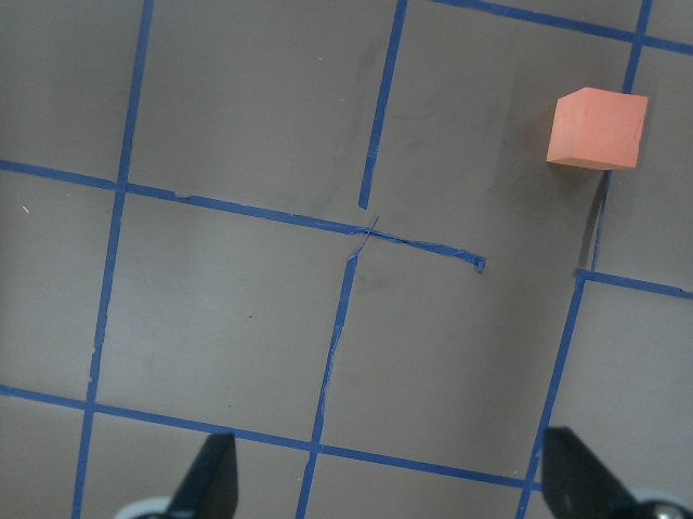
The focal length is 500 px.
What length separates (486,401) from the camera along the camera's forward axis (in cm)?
53.9

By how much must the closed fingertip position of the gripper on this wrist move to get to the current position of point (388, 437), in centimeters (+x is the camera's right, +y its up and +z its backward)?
(3.1, -13.3, -38.4)

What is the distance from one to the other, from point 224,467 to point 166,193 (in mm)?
425

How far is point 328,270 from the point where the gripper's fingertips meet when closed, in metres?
0.364

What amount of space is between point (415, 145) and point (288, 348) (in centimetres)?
24.8

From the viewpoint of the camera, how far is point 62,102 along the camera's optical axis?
1.633 ft

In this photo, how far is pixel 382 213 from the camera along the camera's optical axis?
512mm

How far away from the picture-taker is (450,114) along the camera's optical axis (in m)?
0.500

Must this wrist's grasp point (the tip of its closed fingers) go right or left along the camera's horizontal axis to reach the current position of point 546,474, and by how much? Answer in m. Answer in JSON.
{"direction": "right", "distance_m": 0.045}

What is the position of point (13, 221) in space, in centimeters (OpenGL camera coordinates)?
(-34.3, 4.1, -51.3)

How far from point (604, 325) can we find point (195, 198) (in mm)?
445

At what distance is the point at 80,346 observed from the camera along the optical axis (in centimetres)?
53.1

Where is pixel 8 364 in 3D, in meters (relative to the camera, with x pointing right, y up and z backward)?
(-0.362, -0.111, -0.534)

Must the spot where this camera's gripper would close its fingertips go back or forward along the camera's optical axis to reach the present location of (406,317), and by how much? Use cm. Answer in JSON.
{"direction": "forward", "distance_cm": 36.6}

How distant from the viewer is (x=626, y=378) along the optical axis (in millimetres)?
535

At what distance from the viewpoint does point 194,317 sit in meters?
0.527

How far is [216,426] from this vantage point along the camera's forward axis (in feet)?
1.780

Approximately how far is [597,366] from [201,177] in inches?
18.00

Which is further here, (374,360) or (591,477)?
(374,360)

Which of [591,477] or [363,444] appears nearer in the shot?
[591,477]

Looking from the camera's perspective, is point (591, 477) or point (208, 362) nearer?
point (591, 477)

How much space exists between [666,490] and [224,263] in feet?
1.780

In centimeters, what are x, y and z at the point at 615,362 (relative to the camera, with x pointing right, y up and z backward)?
(28.4, -10.8, -53.3)

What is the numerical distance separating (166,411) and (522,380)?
38.3 cm

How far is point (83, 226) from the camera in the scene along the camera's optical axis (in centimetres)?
51.4
